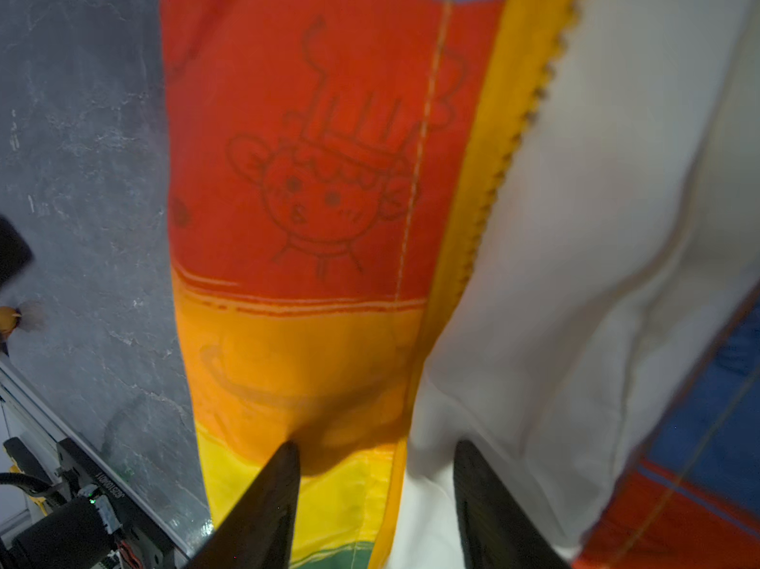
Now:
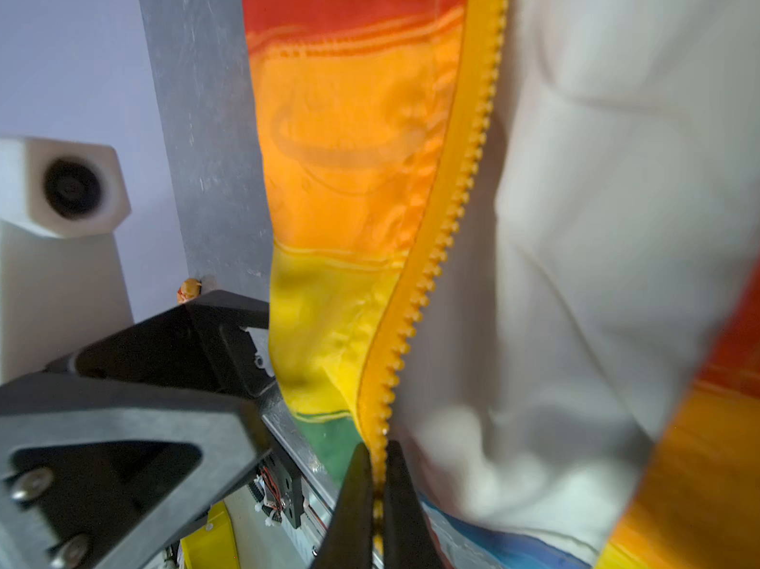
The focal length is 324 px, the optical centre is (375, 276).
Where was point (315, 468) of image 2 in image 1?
[195, 545]
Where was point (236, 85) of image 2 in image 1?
[108, 130]
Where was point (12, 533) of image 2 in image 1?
out of view
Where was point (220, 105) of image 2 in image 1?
[76, 133]
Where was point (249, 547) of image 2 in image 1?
out of view
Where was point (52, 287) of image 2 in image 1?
out of view
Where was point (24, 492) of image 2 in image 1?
out of view
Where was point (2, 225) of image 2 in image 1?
out of view
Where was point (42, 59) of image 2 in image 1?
out of view
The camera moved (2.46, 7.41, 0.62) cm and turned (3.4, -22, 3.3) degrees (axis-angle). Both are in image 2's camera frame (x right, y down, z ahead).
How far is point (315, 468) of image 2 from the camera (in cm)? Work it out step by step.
Same point in image 1: (195, 545)
Lens distortion: small, but non-square pixels can throw off triangulation
Estimated depth ≈ 28.4 cm
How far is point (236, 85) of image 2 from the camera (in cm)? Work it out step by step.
Same point in image 1: (108, 130)
Lens distortion: small, but non-square pixels can throw off triangulation
Estimated depth ≈ 25.2 cm
